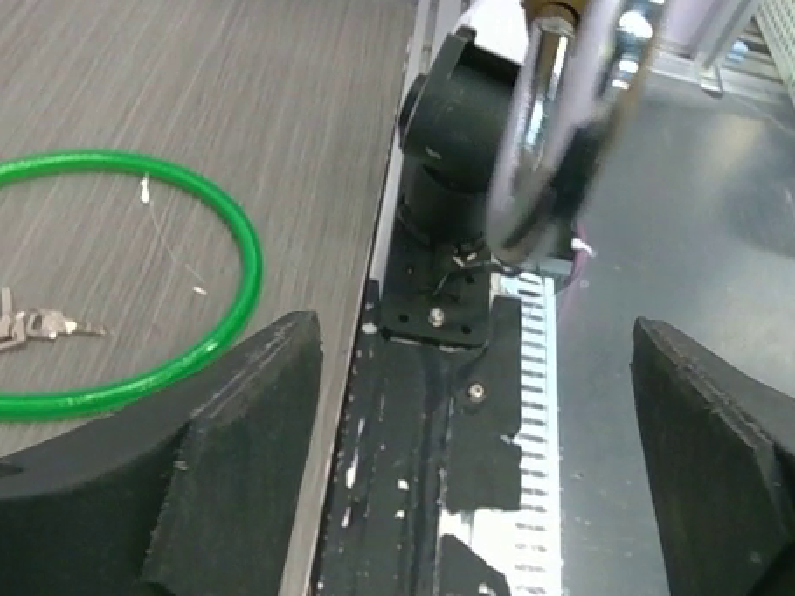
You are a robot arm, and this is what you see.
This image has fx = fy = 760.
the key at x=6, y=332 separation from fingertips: 14 in
